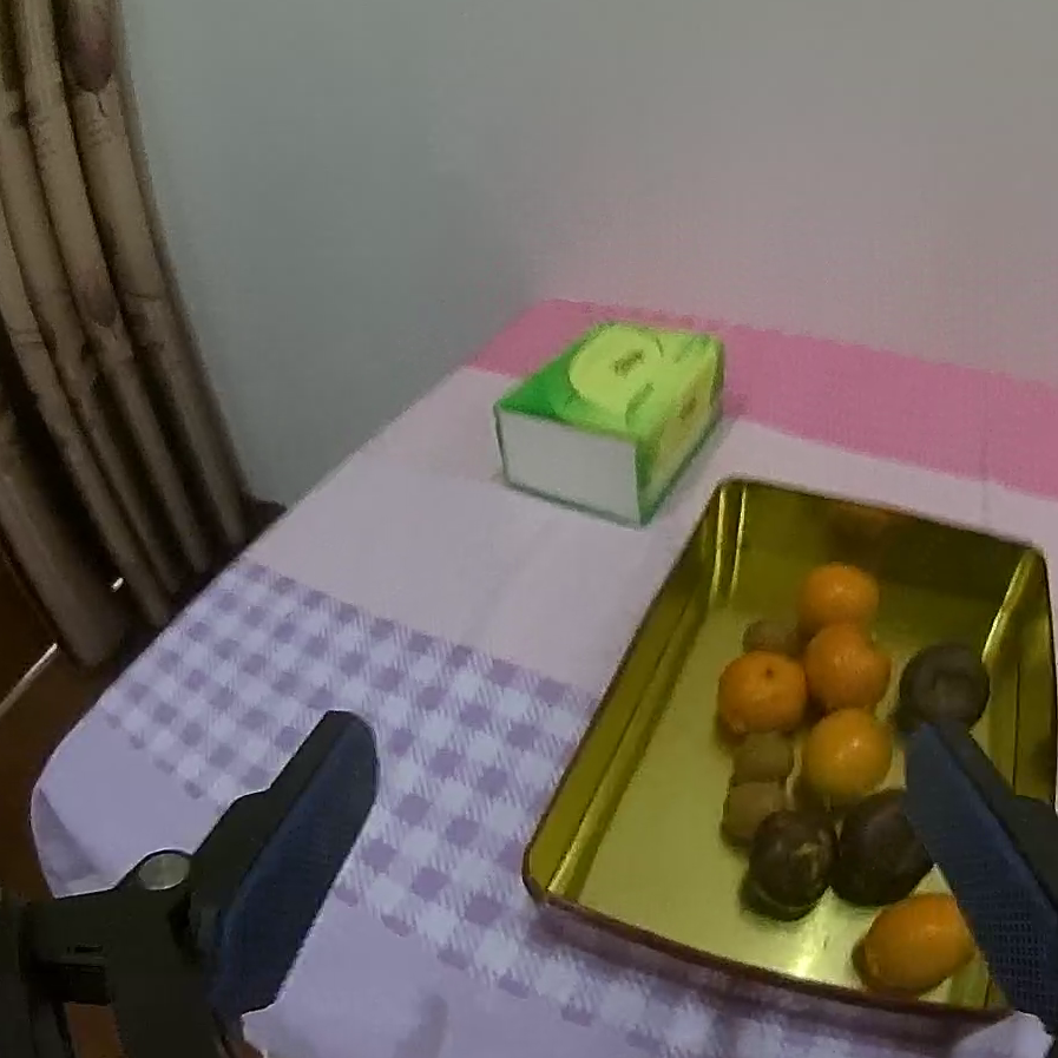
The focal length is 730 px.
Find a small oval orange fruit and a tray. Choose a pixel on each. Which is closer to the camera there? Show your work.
Small oval orange fruit: at (763, 685), depth ≈ 29.8 cm
Tray: at (625, 851), depth ≈ 26.9 cm
Depths: 26.9 < 29.8
Closer: tray
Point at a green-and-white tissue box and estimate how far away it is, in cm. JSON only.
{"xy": [606, 425], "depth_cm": 39.6}
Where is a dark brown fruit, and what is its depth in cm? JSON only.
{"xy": [789, 866], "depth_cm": 23.6}
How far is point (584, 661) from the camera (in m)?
0.34
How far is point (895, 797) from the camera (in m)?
0.24
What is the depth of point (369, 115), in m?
0.62
